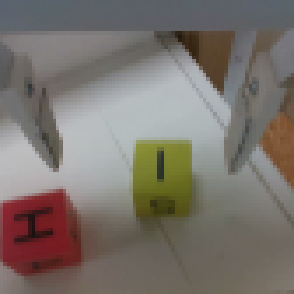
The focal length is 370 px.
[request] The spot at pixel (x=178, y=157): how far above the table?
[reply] 3.6 cm
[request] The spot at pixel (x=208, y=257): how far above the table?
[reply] 0.0 cm
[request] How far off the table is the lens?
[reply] 22.2 cm
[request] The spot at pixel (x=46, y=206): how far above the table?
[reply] 3.5 cm
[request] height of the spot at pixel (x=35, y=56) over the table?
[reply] 2.6 cm
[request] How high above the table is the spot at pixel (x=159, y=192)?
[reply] 3.5 cm
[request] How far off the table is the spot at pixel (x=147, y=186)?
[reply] 3.5 cm
